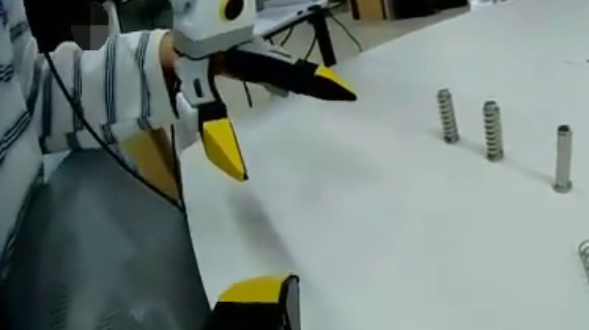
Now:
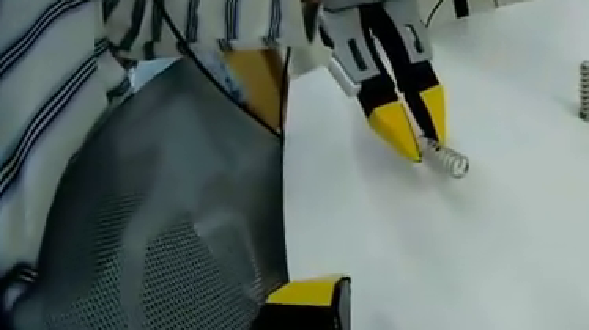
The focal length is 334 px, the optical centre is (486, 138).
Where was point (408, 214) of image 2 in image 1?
[307, 255]
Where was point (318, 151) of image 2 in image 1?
[217, 215]
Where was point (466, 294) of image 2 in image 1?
[372, 312]
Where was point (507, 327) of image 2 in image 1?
out of view
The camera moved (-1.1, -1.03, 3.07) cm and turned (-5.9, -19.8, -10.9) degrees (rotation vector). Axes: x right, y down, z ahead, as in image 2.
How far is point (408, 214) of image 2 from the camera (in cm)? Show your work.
In image 1: (307, 255)
Lens distortion: too large to triangulate
Estimated depth ≈ 24.4 cm
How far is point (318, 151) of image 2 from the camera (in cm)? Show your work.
In image 1: (217, 215)
Lens distortion: too large to triangulate
Estimated depth ≈ 33.3 cm
